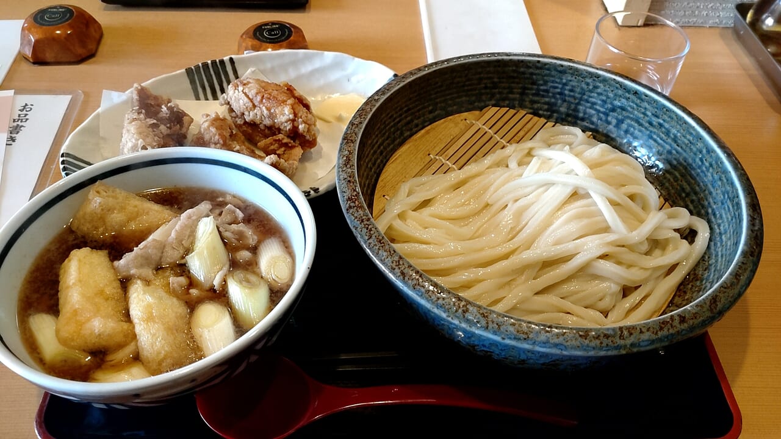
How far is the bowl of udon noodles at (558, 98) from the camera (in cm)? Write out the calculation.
Endpoints: (338, 202), (760, 202)
True size: about 27.4 cm
Apparent size = 760 - 338 = 422 px
Focal length: about 510 px
Distance = focal length * true size / apparent size = 510 * 27.4 / 422 = 33.1 cm
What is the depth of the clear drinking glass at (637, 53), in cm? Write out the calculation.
Endpoints: (595, 27), (683, 63)
True size: about 10.2 cm
Apparent size = sqrt((683 - 595)^2 + (63 - 27)^2) = 95 px
Distance = focal length * true size / apparent size = 510 * 10.2 / 95 = 54.8 cm
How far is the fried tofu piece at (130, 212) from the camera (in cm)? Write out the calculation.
Endpoints: (90, 188), (176, 217)
True size: about 5.3 cm
Apparent size = sqrt((176 - 90)^2 + (217 - 188)^2) = 91 px
Distance = focal length * true size / apparent size = 510 * 5.3 / 91 = 29.7 cm
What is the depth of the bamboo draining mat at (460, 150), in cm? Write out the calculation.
Endpoints: (372, 216), (554, 123)
True size: about 15.9 cm
Apparent size = sqrt((554 - 372)^2 + (216 - 123)^2) = 204 px
Distance = focal length * true size / apparent size = 510 * 15.9 / 204 = 39.8 cm
